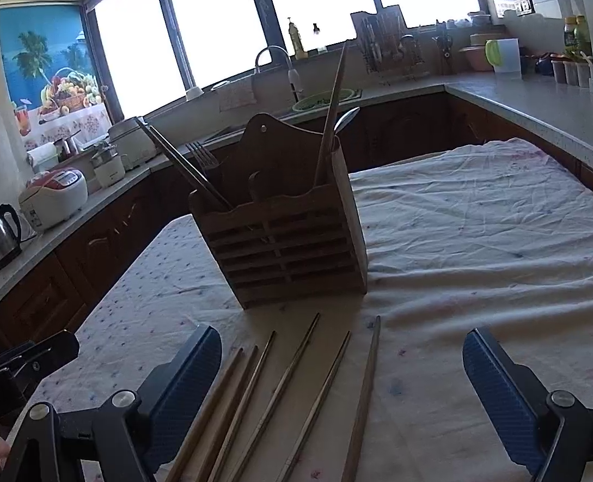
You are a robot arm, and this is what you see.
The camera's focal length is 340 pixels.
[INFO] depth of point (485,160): 48.4 cm
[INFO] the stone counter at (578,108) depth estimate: 47.0 cm
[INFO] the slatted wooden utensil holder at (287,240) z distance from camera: 30.9 cm
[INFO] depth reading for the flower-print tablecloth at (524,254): 27.6 cm
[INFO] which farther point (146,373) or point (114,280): point (114,280)
